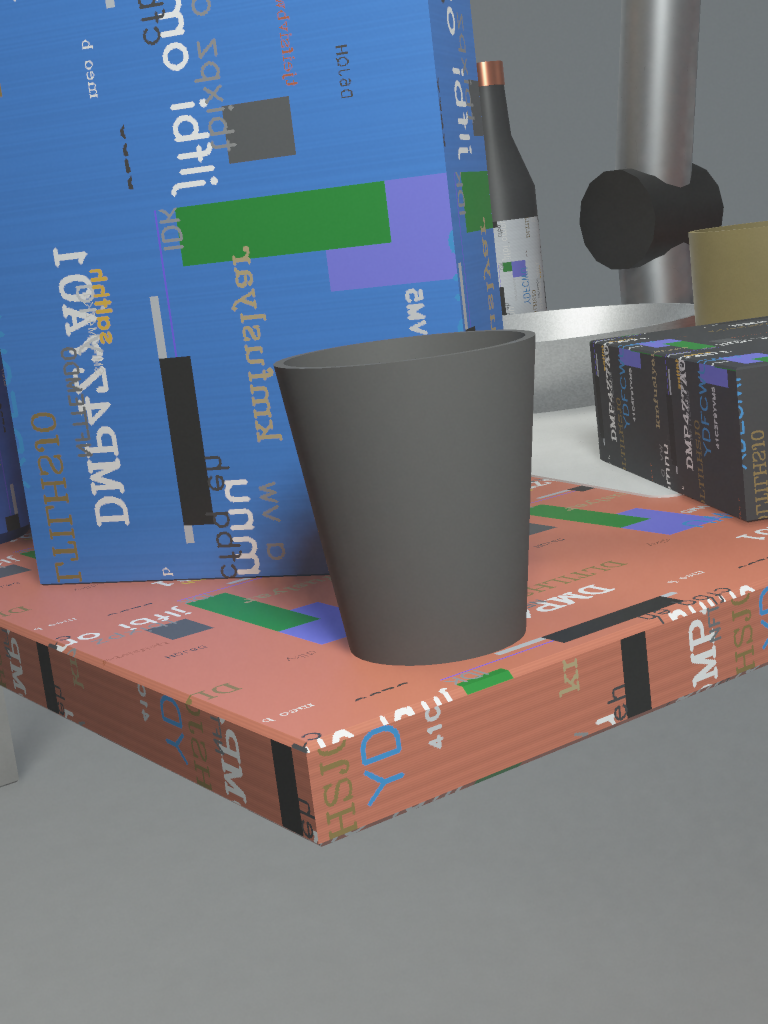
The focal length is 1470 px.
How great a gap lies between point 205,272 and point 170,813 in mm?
2195

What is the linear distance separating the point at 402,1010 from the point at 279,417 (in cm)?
149.8

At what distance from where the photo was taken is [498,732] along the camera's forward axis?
0.41 m

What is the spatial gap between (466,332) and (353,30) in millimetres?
120

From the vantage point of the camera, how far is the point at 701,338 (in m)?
0.65

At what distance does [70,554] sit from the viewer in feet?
1.92

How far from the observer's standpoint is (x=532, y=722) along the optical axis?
0.42m

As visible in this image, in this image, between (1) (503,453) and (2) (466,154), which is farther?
(2) (466,154)

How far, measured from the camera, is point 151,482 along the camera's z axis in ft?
1.86

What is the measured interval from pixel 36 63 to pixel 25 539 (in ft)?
0.79

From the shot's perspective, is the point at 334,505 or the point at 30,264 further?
the point at 30,264

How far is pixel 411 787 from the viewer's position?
15.63 inches

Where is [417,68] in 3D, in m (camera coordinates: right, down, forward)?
(0.011, -0.151, 0.500)

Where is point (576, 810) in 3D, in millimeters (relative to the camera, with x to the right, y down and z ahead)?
(318, 493, 2425)

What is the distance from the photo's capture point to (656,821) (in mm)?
2346

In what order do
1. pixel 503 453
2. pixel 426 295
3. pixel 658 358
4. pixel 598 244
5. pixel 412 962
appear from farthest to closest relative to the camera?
pixel 412 962
pixel 598 244
pixel 658 358
pixel 426 295
pixel 503 453

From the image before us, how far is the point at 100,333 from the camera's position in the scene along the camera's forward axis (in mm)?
560

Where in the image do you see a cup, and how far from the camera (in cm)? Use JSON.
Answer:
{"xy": [420, 487], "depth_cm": 41.2}
